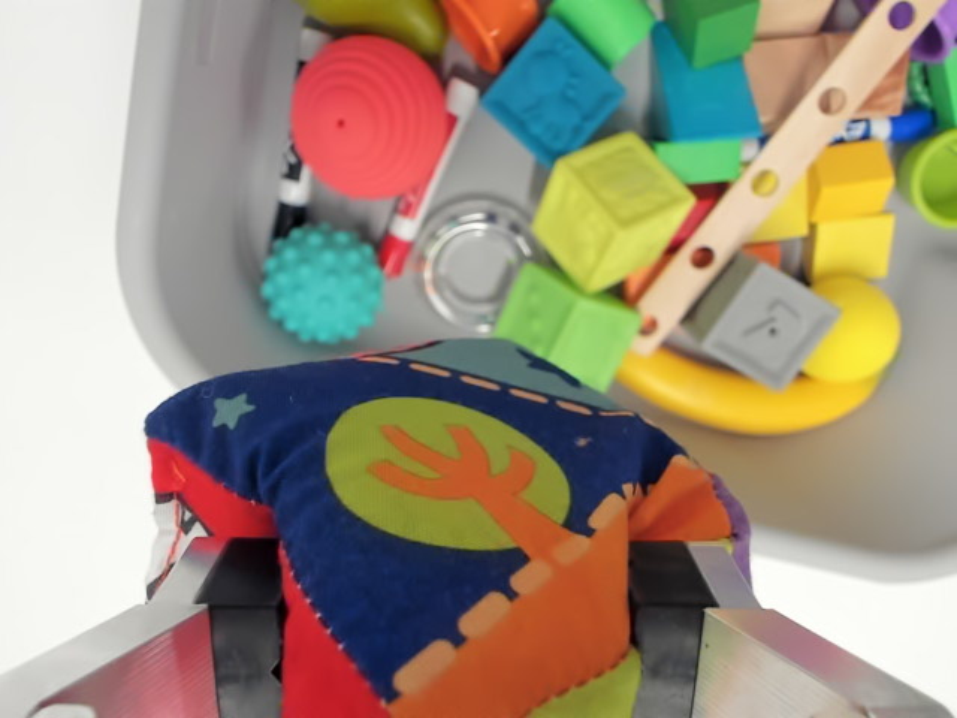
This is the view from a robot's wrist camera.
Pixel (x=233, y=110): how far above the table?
It's 44 millimetres up.
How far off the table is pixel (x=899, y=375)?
It's 34 millimetres up.
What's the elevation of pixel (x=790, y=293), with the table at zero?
Its height is 80 millimetres.
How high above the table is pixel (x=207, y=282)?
Its height is 74 millimetres.
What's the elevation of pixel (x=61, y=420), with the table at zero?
It's 0 millimetres up.
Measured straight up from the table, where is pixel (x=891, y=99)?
Its height is 29 millimetres.
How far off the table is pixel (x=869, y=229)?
Its height is 28 millimetres.
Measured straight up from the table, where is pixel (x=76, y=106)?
Its height is 0 millimetres.
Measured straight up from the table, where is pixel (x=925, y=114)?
It's 17 millimetres up.
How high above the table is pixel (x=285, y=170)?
Its height is 20 millimetres.
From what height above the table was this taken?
It's 467 millimetres up.
